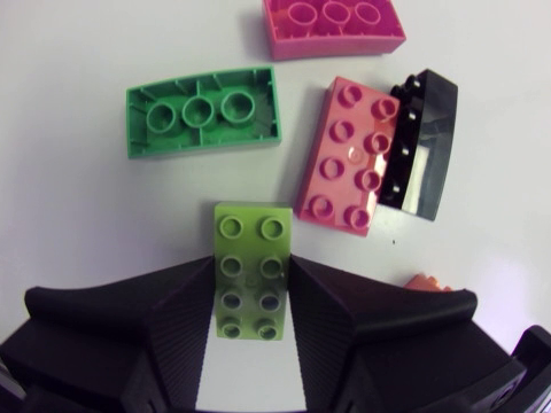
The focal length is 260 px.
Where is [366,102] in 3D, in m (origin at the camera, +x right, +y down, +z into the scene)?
(0.039, -0.043, 0.099)

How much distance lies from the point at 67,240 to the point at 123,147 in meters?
0.07

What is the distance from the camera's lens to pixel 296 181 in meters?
0.12

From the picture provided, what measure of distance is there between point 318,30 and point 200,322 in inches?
5.11

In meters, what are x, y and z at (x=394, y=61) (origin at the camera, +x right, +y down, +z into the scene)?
(0.066, -0.076, 0.114)

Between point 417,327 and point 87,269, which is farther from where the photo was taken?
point 87,269

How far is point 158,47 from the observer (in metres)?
0.11

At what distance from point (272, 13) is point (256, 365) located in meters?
0.18

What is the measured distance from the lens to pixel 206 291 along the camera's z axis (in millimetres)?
91

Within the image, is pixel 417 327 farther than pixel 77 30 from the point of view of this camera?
No

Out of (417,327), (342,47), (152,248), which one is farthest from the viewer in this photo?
(152,248)

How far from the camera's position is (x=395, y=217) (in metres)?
0.12

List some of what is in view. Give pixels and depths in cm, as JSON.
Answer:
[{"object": "magenta brick", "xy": [334, 26], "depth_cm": 9.4}, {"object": "lime long brick", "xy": [255, 234], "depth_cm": 10.6}, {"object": "green brick", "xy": [199, 111], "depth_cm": 9.9}, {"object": "black sloped brick", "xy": [423, 145], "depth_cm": 9.0}, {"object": "orange brick", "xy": [426, 282], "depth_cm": 11.8}, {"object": "salmon brick", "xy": [349, 155], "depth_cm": 10.2}]

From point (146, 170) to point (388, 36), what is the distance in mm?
134

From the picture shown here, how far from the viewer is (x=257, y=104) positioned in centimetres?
10.2

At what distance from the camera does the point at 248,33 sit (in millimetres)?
110

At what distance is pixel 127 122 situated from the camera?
0.09m

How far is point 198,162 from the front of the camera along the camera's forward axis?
0.12 m
